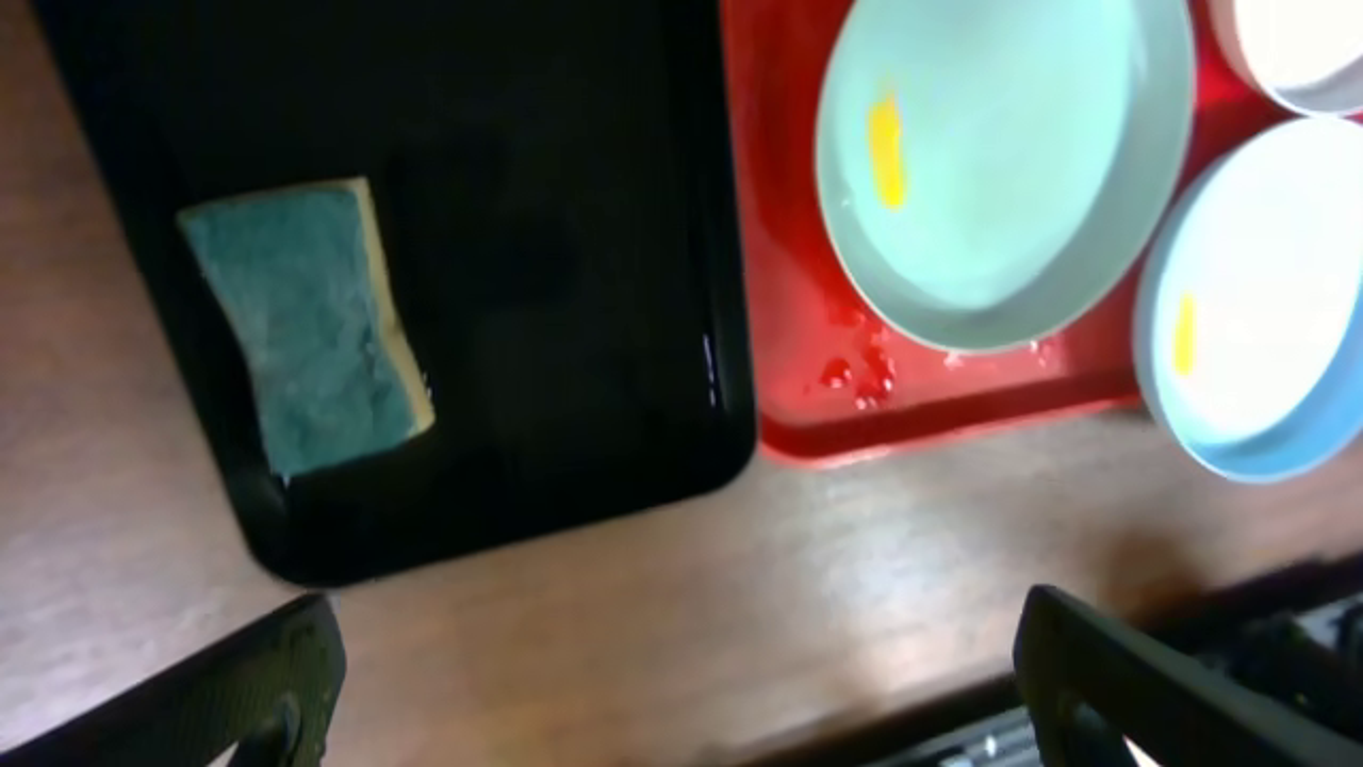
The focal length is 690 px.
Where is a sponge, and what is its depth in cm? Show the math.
Pixel: (309, 320)
Edge pixels: (269, 193), (357, 456)
Apparent span = sqrt((357 - 269)^2 + (456 - 193)^2) = 277 px
Actual span: about 8.9 cm
Distance from the camera = focal length * actual span / apparent span = 690 * 8.9 / 277 = 22.2 cm
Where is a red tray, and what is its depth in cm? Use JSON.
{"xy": [778, 256], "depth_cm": 29.8}
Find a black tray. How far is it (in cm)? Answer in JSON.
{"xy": [556, 256], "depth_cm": 27.2}
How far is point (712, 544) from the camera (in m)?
0.335
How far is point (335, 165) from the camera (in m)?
0.241
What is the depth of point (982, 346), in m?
0.321
